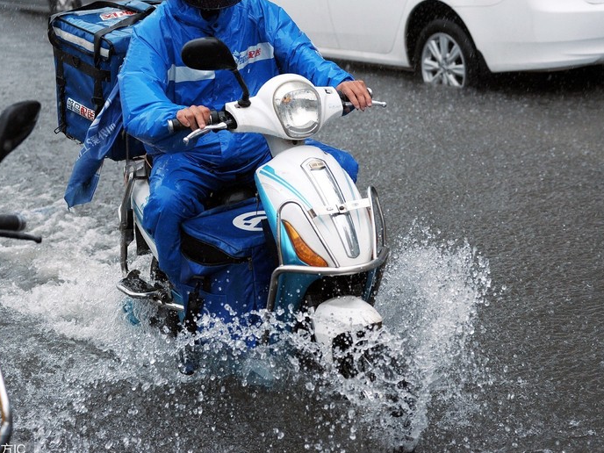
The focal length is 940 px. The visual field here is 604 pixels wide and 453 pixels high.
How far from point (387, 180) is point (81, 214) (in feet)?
6.83

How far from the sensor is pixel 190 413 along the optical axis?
3868 mm

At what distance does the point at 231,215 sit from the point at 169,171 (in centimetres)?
32

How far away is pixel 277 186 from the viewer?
11.2 feet

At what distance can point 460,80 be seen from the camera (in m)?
8.31

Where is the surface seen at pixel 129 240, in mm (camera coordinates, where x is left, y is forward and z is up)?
(832, 4551, -70)

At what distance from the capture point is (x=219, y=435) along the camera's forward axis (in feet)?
12.1

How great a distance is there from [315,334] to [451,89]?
5333 millimetres

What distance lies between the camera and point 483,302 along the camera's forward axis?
4602 millimetres

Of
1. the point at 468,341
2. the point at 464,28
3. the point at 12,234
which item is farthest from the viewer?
the point at 464,28

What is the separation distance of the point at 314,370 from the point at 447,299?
1.13 metres

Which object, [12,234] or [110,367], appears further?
[110,367]

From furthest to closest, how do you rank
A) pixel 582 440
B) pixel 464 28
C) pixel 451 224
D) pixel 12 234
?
pixel 464 28 → pixel 451 224 → pixel 582 440 → pixel 12 234

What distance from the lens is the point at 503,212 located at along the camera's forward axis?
5.73 meters

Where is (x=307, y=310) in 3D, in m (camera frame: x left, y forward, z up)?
(-0.02, 3.45, -0.31)

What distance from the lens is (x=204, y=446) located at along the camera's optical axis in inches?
142

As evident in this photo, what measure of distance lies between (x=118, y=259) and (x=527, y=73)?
15.1ft

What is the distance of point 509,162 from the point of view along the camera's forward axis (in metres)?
6.53

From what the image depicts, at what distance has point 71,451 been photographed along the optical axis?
3.66 m

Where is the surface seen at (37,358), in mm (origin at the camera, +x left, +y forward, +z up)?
(1245, 4445, -621)

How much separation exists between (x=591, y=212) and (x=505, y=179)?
783mm

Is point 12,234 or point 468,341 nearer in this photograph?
point 12,234
